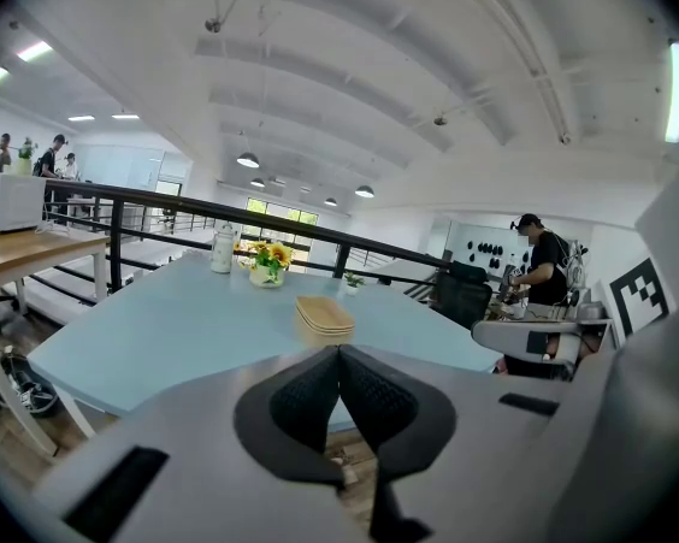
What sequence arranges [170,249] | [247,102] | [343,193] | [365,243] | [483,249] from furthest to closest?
[343,193] → [483,249] → [170,249] → [247,102] → [365,243]

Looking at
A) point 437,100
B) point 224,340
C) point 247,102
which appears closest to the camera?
point 224,340

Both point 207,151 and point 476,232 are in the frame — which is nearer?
point 207,151

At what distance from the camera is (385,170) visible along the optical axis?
482.8 centimetres

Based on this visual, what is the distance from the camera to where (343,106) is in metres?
2.865

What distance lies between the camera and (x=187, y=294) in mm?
415

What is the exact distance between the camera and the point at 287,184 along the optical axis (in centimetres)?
602.9

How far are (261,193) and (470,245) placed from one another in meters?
7.022

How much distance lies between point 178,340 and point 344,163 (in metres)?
5.728

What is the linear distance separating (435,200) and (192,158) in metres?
6.078

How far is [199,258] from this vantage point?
71.4 cm

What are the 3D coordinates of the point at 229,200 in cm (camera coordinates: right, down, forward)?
(-380.7, -241.6, 544.1)

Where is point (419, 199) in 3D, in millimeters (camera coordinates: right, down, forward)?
(2083, -1850, 4298)

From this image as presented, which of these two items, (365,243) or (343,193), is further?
(343,193)

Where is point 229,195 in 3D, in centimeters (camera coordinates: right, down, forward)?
(-384.3, -260.6, 545.5)

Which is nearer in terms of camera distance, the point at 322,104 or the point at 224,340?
the point at 224,340

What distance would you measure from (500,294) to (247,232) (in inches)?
281.55

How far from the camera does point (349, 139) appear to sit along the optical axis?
12.552 ft

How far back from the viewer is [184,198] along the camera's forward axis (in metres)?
0.735

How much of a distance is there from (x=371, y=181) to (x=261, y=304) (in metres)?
6.142

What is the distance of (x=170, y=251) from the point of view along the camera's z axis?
345.6 cm

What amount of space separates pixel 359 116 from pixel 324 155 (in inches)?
70.15

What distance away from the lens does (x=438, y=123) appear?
187.4 cm
